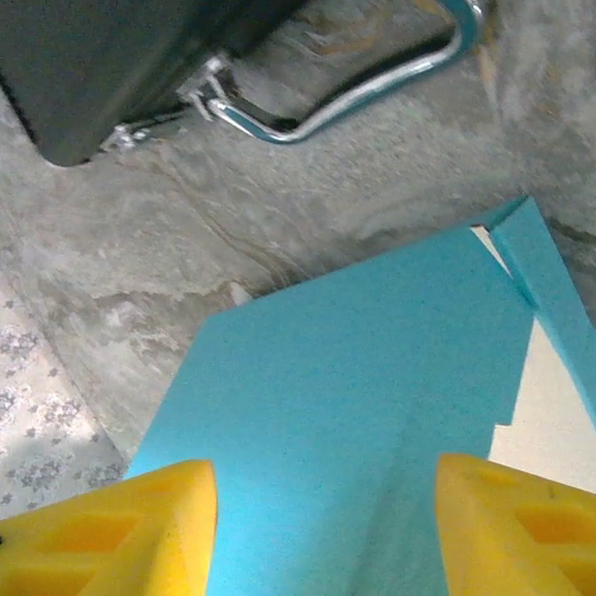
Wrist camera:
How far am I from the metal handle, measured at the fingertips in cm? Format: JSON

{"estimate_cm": 12.3}

